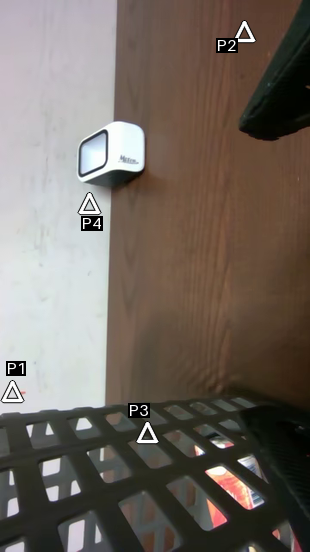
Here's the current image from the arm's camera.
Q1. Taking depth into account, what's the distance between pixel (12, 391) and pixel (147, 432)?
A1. about 42.1 cm

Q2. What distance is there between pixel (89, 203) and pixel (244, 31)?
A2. about 37.4 cm

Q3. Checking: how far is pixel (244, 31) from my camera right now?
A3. about 31.1 cm

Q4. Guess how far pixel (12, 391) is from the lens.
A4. about 49.7 cm

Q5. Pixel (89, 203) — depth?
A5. about 57.3 cm

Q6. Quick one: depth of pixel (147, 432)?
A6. about 17.7 cm

